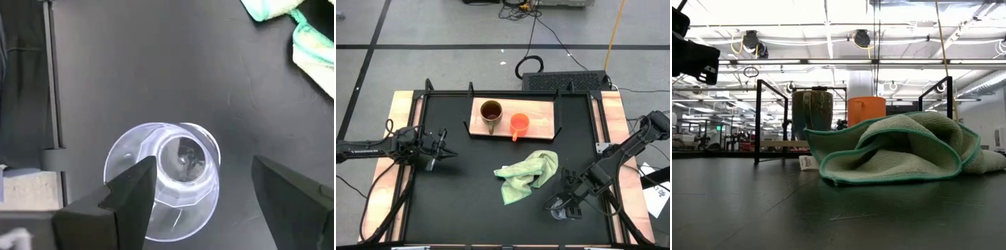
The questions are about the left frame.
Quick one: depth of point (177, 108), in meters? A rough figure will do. Estimated at 0.22 meters.
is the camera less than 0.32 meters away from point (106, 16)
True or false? True.
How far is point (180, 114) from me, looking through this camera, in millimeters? The depth is 219 millimeters.
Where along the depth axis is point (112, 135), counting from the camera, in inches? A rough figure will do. The camera is 10 inches from point (112, 135).
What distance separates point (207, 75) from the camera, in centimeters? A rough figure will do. 21 centimeters.
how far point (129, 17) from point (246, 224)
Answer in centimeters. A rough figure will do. They're about 23 centimeters apart.
